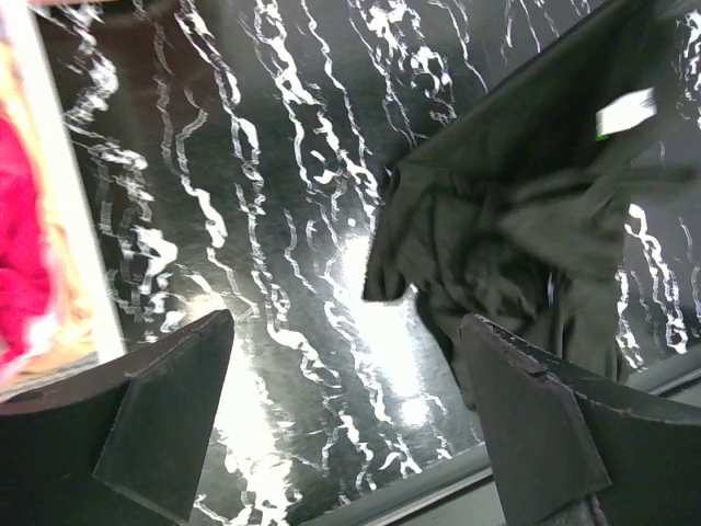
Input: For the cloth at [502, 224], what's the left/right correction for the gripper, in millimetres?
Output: 137 millimetres to the right
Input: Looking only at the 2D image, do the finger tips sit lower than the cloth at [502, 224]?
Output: yes
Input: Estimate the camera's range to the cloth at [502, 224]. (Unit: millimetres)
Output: ~388 millimetres
